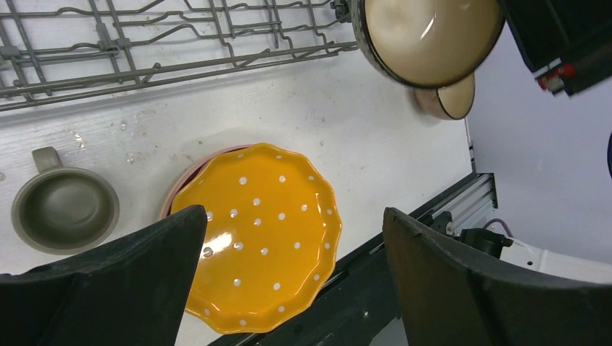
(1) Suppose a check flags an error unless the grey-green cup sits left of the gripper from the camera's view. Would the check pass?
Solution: Yes
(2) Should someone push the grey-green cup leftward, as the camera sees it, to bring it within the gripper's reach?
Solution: No
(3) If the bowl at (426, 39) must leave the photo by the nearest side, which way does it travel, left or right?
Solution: Right
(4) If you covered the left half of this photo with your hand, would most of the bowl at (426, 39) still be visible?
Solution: Yes
